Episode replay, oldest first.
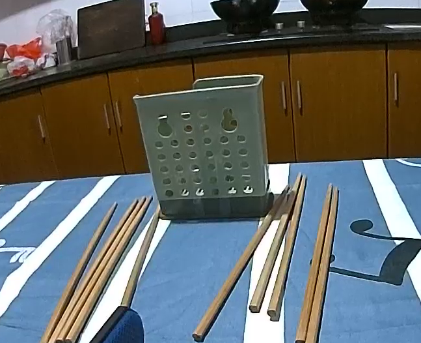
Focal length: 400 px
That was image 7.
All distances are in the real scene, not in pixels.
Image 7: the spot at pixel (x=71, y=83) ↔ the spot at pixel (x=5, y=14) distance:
116 cm.
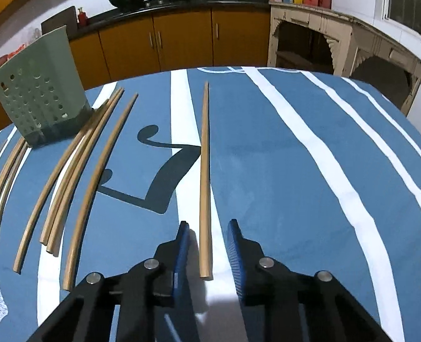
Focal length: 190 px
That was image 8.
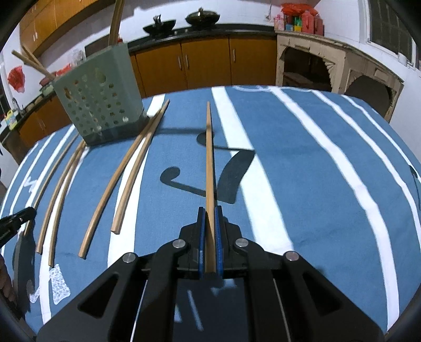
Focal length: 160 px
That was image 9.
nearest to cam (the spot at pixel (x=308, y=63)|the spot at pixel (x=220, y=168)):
The spot at pixel (x=220, y=168).
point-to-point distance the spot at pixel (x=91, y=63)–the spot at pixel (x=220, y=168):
22 cm.
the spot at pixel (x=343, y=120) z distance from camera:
24 cm.
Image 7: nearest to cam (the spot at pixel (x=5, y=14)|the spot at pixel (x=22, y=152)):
The spot at pixel (x=22, y=152).
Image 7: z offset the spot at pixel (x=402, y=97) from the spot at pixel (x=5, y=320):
112 cm.
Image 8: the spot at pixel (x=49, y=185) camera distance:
15 cm.
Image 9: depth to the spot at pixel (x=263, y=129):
22 cm.
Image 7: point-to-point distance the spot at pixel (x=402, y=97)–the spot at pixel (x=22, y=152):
181 cm.
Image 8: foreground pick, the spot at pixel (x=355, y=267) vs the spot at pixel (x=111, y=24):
The spot at pixel (x=355, y=267).
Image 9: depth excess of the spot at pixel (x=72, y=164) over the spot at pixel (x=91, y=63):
7 cm.
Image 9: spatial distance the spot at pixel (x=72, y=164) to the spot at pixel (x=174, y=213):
22 cm.
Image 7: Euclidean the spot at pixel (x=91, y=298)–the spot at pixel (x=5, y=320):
9 cm.
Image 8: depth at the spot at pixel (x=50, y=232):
12 cm.
